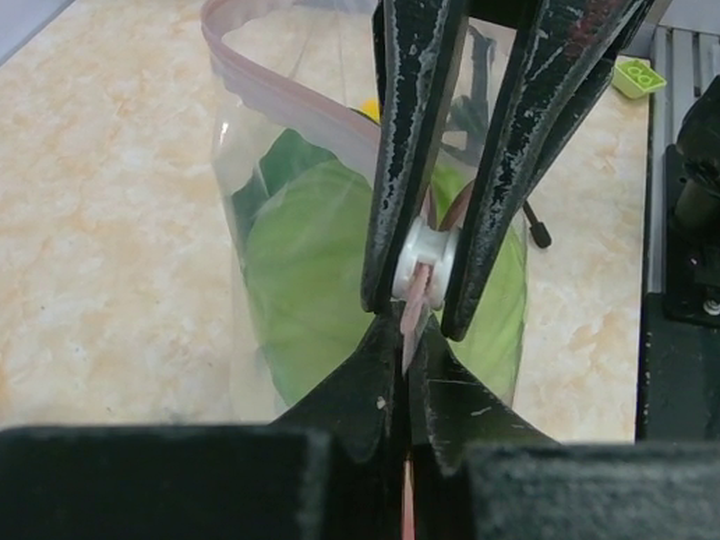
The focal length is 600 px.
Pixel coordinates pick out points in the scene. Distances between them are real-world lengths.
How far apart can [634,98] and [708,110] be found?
222 mm

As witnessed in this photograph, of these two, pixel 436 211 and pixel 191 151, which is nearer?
pixel 436 211

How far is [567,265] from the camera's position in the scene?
494mm

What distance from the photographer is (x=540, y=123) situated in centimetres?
9.3

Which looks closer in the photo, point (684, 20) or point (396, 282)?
point (396, 282)

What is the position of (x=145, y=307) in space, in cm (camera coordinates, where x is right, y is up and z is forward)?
(-16.9, -2.9, 49.4)

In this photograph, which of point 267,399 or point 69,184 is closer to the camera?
point 267,399

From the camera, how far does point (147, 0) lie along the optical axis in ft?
2.517

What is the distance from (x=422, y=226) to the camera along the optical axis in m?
0.106

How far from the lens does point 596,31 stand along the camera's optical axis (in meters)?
0.086

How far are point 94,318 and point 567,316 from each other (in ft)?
1.221

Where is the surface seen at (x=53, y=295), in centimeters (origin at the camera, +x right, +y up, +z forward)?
(-24.6, -2.0, 50.7)

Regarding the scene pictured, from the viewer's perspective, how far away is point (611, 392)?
1.403 feet

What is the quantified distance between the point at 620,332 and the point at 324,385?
1.364 feet

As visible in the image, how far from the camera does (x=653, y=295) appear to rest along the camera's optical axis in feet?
1.539

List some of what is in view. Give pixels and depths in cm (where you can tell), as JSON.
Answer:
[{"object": "green leafy vegetable", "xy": [314, 247]}, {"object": "green brick", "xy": [636, 77], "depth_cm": 60.6}, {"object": "pale pink zipper", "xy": [279, 90]}]

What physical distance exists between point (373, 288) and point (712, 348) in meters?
0.423

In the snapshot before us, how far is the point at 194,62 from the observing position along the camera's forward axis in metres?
0.684
